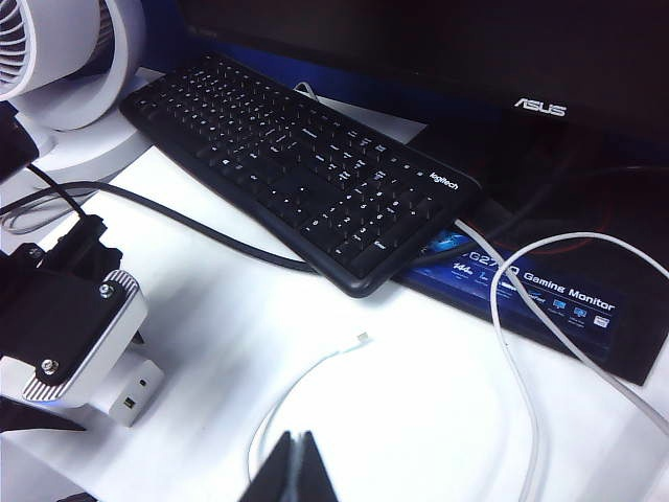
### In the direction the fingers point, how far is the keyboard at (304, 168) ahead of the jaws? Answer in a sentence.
Along where the gripper points, the separation between its tips and the keyboard at (304, 168) is 361 millimeters.

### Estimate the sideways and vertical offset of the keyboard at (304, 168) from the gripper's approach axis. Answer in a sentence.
In the gripper frame, pointing the fingers straight at the keyboard at (304, 168) calls for a shift of 33 millimeters left and 89 millimeters down.

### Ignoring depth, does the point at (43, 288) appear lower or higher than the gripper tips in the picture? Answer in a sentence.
The point at (43, 288) is higher in the picture.

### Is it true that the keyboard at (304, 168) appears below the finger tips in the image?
No.

